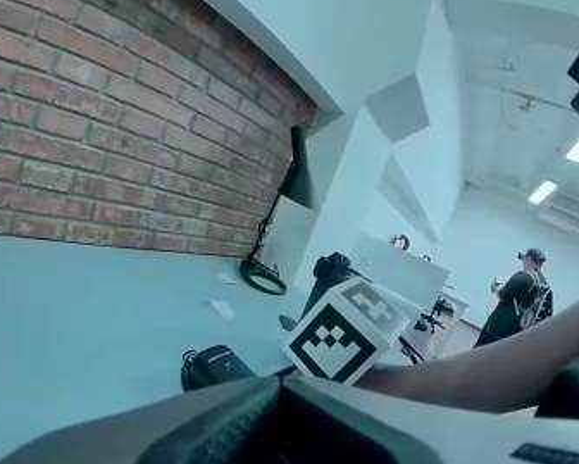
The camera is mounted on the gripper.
Which has the lower depth value, the spot at pixel [385, 199] or the spot at [217, 364]? spot at [217, 364]
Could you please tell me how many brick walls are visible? One brick wall
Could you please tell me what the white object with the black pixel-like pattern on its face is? It is a cube with fiducial-style markers on its faces.
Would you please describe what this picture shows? A tilted wrist-level view shows a pale table beside a brick wall, with a patterned cube, some dark objects and an arm nearby, and a person wearing a cap in the bright room behind.
If you measured straight from the spot at pixel [150, 380] to the spot at [217, 364] with a ruler, what would you get (cm)? 9.7
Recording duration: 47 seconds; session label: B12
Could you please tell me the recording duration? 47 seconds
